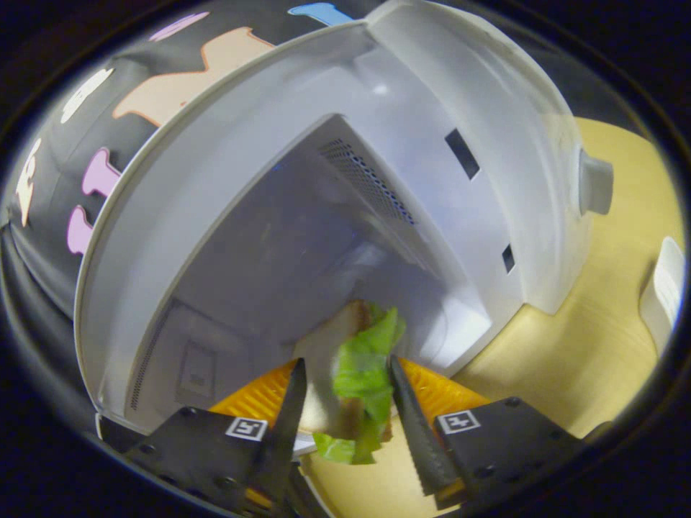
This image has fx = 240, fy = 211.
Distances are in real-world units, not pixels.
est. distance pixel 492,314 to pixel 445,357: 2 inches
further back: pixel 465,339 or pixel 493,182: Pixel 465,339
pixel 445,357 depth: 6 inches
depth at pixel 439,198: 3 inches
